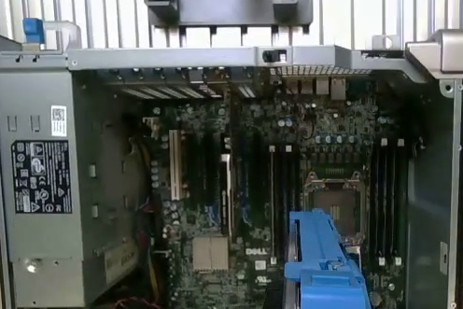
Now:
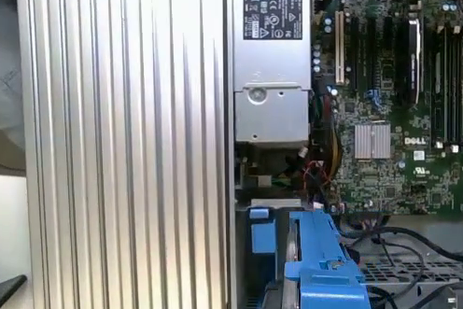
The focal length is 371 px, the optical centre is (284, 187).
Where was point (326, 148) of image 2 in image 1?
[147, 277]
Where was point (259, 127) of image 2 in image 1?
[37, 294]
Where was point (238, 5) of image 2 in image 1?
[7, 181]
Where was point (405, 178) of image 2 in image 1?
[248, 287]
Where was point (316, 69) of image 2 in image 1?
[155, 185]
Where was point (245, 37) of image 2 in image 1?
[17, 211]
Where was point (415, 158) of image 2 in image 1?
[257, 267]
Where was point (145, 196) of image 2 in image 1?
hidden
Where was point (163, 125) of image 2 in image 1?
hidden
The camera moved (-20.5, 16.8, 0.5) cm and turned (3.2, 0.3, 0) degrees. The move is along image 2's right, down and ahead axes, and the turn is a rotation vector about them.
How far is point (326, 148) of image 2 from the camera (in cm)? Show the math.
Same point in image 1: (147, 277)
Lens distortion: small
Corrected for the turn = (147, 277) rotated by (-3.2, -0.3, 0) degrees = (143, 299)
Parallax in x = 143 - 326 = -183 px
Pixels from centre = 143 - 284 = -141 px
Depth = (focal length * move right - pixels from centre * move ahead) / parallax = (371 * (-20.5) - (-141) * 0.5) / (-183) = (-7605.5 - (-70.5)) / (-183) = -7535 / (-183) = 41.2 cm
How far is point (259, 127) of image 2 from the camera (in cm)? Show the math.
Same point in image 1: (37, 294)
Lens distortion: small
Corrected for the turn = (37, 294) rotated by (-3.2, -0.3, 0) degrees = (30, 317)
Parallax in x = 30 - 259 = -229 px
Pixels from centre = 30 - 284 = -254 px
Depth = (focal length * move right - pixels from centre * move ahead) / parallax = (371 * (-20.5) - (-254) * 0.5) / (-229) = (-7605.5 - (-127)) / (-229) = -7478.5 / (-229) = 32.7 cm
